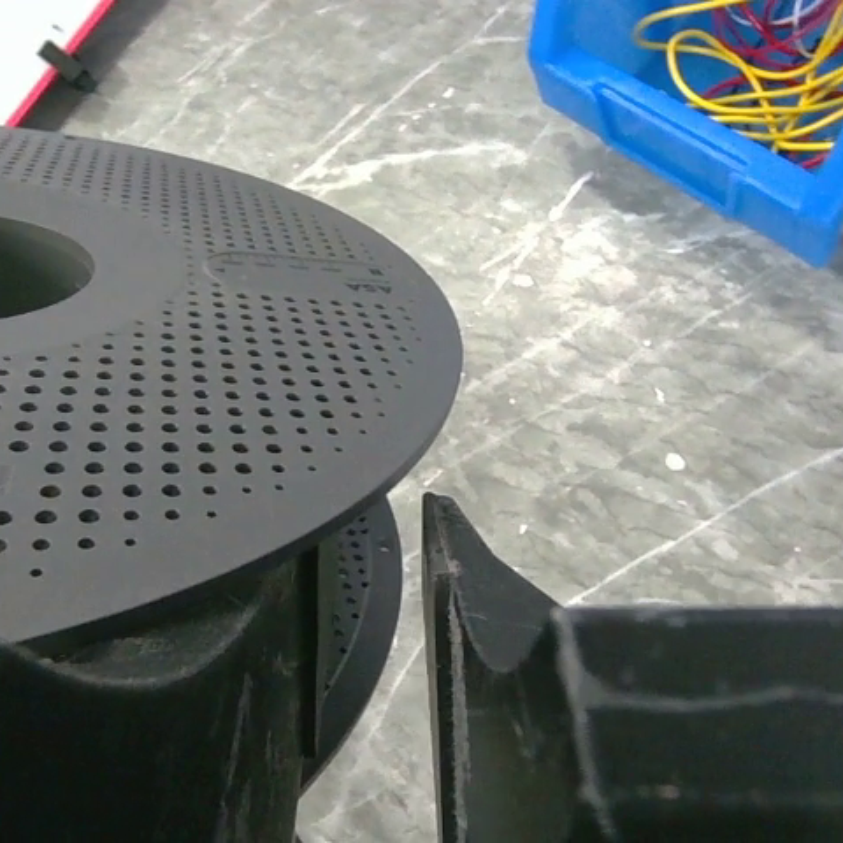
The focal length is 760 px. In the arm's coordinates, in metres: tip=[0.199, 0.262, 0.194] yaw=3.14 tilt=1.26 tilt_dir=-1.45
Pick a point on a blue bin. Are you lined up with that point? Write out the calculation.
Blue bin: at (605, 78)
Where the gripper would land if lowered straight down: (379, 513)
Gap right in the picture: about 0.044 m
Gap up in the picture: about 0.209 m
Picture right, in the arm's axes = (cos(yaw), sin(yaw)) = (cos(3.14), sin(3.14)) = (-1.000, 0.002)
Picture up, in the arm's axes = (-sin(yaw), cos(yaw)) = (-0.002, -1.000)
Move = gap right * picture right + gap up * picture up = 0.044 * (-1.000, 0.002) + 0.209 * (-0.002, -1.000) = (-0.044, -0.209) m
Target = tip + move = (0.199, 0.262) + (-0.044, -0.209) = (0.155, 0.053) m
Length of the move = sqrt((-0.044)^2 + (-0.209)^2) = 0.214 m
Lined up (within 0.02 m)? 0.214 >= 0.02, so no
